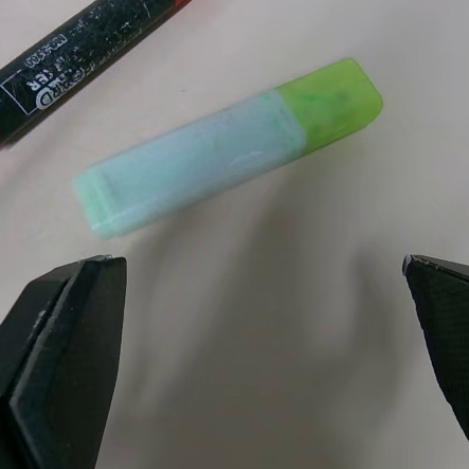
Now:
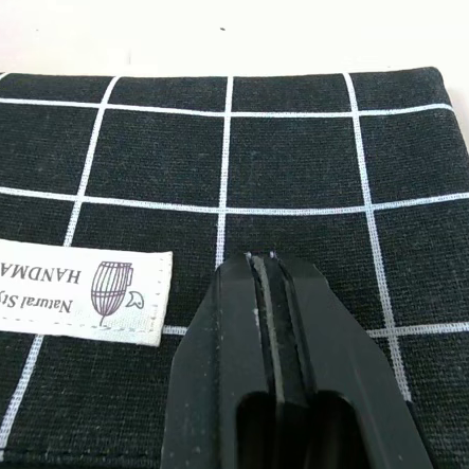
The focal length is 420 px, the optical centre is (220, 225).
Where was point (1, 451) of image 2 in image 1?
out of view
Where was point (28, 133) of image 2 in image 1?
out of view
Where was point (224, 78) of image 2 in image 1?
out of view
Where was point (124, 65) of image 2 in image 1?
out of view
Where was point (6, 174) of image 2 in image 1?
out of view
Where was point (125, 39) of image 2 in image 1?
out of view
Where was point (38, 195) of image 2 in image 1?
out of view
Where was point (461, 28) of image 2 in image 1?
out of view
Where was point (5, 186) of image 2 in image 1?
out of view
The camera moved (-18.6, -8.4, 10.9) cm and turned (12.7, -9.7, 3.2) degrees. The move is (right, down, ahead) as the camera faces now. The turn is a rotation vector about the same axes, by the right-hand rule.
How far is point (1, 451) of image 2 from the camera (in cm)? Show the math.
In image 1: out of view, so can't triangulate
Depth ≈ 8.0 cm
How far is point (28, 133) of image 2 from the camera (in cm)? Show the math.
In image 1: out of view, so can't triangulate
Depth ≈ 12.8 cm
